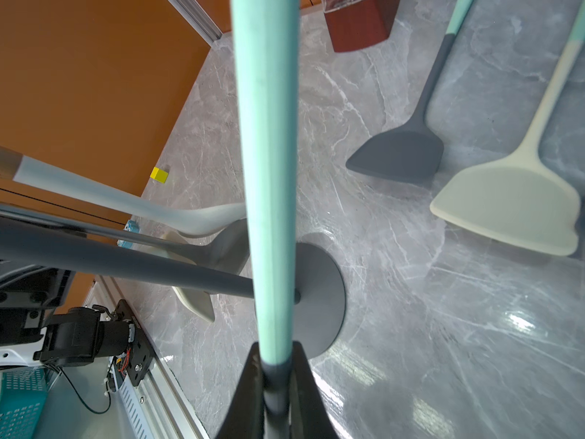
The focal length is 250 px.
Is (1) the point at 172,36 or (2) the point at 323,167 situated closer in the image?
(2) the point at 323,167

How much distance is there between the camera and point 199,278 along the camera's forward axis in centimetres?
21.8

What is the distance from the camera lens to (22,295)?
0.172m

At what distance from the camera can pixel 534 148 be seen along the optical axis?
248 mm

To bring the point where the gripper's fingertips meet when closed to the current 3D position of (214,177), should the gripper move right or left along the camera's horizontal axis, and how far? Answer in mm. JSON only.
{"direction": "left", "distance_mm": 166}

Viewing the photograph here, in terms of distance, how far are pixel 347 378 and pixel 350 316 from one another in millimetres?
60

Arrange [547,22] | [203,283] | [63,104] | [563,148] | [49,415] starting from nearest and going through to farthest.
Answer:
[203,283], [563,148], [547,22], [63,104], [49,415]

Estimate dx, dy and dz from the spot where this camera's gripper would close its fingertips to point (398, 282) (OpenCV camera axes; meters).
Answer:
(0.121, 0.015, 0.184)

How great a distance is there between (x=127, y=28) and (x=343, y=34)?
1.920 feet

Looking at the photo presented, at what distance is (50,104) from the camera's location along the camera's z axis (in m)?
0.539

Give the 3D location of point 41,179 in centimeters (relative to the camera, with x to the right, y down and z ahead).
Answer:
(-15.6, -2.3, 14.2)

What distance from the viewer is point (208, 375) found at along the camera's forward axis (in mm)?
378

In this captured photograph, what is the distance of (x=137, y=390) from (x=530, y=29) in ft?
2.519

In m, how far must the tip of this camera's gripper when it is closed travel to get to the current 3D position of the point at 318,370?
0.237

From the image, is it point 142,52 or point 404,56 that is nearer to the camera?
point 404,56

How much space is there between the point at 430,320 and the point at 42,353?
0.572 m

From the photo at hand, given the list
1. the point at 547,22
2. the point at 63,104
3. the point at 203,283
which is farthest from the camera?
the point at 63,104

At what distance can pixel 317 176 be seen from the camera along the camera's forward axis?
0.380 metres

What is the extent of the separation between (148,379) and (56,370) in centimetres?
45.4

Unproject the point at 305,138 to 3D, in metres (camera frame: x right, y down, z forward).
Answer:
(0.021, -0.129, 0.416)

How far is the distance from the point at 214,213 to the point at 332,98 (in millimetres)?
283

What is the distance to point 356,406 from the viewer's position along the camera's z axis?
0.268 m

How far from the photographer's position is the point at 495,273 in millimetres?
241

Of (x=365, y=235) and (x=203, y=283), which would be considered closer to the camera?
(x=203, y=283)

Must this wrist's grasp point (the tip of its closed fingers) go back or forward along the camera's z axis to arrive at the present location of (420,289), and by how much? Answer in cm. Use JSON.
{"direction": "forward", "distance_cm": 17.2}

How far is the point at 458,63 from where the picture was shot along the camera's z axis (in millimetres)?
317

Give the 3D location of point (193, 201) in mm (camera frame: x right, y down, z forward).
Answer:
(-224, -39, 540)
